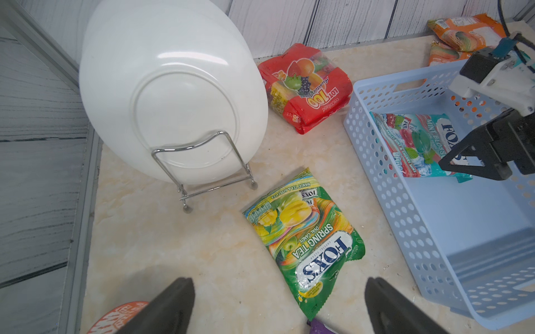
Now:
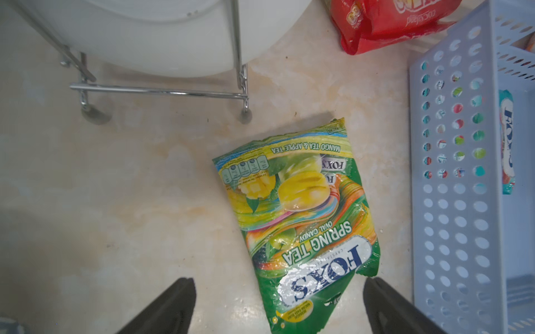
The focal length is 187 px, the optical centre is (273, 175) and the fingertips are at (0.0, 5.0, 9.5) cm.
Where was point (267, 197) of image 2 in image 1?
[275, 222]
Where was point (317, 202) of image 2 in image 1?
[304, 217]
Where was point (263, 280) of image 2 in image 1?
[285, 272]
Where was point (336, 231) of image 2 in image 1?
[322, 231]
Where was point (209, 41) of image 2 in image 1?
[230, 162]
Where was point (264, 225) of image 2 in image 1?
[277, 239]
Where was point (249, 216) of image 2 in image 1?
[268, 236]
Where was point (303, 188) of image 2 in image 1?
[293, 212]
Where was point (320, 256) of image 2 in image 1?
[316, 248]
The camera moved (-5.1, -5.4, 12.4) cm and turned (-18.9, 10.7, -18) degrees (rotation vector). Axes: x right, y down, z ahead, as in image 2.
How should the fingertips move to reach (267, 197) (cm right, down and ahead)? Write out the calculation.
Match in image 1: (275, 222)
Lens distortion: small
With the camera's turn undone = (275, 222) rotated by (18.9, -10.7, 18) degrees = (235, 153)
Parallax in y = 153 - 197 = -44 px
Pixels from centre = 153 - 175 = -22 px
Depth = (focal length × move down - pixels from centre × move ahead) / parallax = (187 × (-5.4) - (-22) × 12.4) / (-44) = (-1009.8 - (-272.8)) / (-44) = -737 / (-44) = 16.8 cm
Right of the camera ≈ -0.5 cm
Down from the camera ≈ 1.8 cm
From the fingertips = (right, down, depth) - fingertips = (-0.5, 1.8, 16.8) - (0.0, 5.0, 9.5) = (-0.5, -3.2, 7.3) cm
Would the fingertips close on that exact spot? no
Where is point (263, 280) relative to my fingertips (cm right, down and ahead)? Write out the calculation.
Match in image 1: (285, 272)
Lens distortion: small
With the camera's turn undone = (285, 272) rotated by (18.9, -10.7, 18) degrees = (232, 199)
Parallax in y = 199 - 280 = -81 px
Pixels from centre = 199 - 175 = 24 px
Depth = (focal length × move down - pixels from centre × move ahead) / parallax = (187 × (-5.4) - 24 × 12.4) / (-81) = (-1009.8 - 297.6) / (-81) = -1307.4 / (-81) = 16.1 cm
Right of the camera ≈ -0.9 cm
Down from the camera ≈ 8.4 cm
From the fingertips = (right, down, depth) - fingertips = (-0.9, 8.4, 16.1) - (0.0, 5.0, 9.5) = (-0.9, 3.4, 6.6) cm
Would the fingertips close on that exact spot? no
